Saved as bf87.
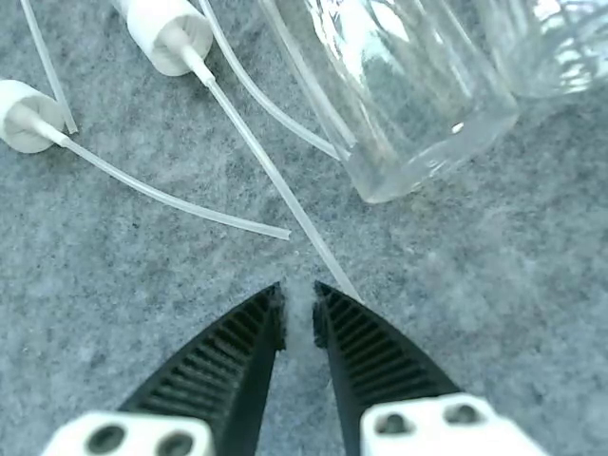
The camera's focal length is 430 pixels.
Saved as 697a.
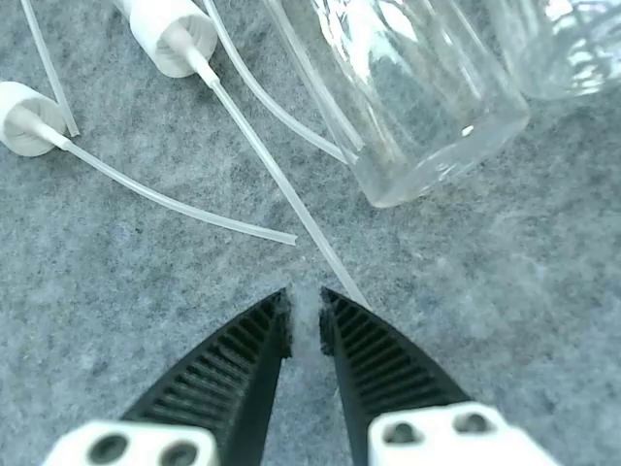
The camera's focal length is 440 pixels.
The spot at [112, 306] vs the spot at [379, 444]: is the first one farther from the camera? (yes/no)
Yes.
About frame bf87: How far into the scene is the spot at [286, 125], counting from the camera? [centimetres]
Approximately 14.0 cm.
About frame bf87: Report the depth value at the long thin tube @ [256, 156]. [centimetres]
Approximately 14.2 cm.
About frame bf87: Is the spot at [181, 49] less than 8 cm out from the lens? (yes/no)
No.
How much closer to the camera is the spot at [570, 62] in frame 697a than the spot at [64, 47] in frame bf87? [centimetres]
4.6 cm.
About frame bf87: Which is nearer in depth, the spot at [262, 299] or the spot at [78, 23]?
The spot at [262, 299].
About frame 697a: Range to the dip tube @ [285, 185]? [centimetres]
Approximately 14.0 cm.
